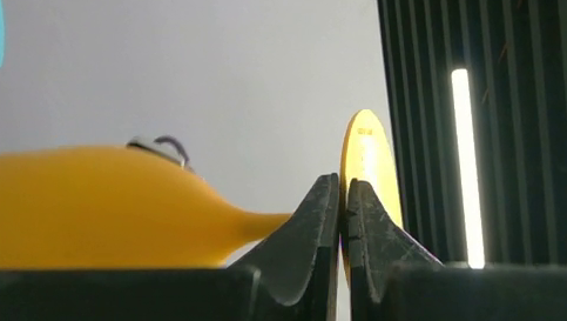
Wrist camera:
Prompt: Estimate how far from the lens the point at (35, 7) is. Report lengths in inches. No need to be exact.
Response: 31

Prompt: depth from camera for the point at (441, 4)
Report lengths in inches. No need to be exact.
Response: 93

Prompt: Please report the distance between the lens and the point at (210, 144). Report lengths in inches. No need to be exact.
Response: 35

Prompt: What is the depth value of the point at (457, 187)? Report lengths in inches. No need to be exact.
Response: 103

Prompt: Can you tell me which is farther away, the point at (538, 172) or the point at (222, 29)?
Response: point at (538, 172)

